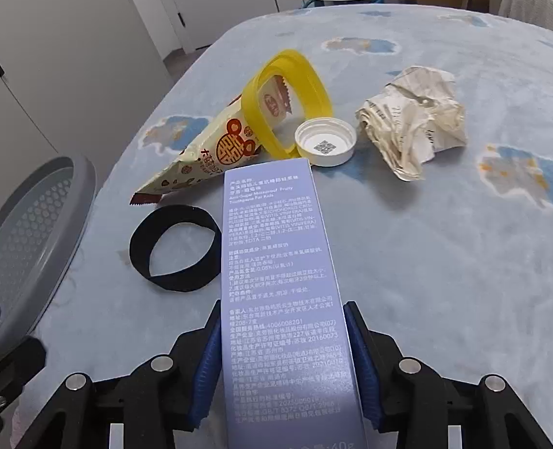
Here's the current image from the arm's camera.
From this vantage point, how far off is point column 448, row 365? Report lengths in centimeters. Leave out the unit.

10.5

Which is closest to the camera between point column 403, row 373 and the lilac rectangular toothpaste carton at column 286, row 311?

point column 403, row 373

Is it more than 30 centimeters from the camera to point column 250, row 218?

No

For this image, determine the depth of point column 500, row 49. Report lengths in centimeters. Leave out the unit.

24.4

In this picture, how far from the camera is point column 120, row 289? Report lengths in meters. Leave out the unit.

0.173

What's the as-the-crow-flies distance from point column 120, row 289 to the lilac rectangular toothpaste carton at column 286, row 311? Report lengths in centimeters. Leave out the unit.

12.9

